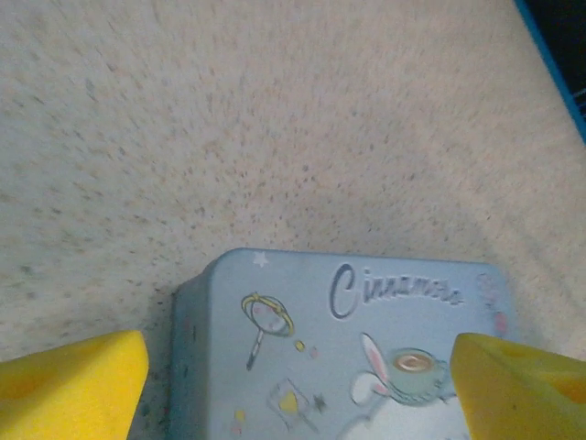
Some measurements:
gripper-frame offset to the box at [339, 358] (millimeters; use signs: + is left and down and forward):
(-16, 38, 31)
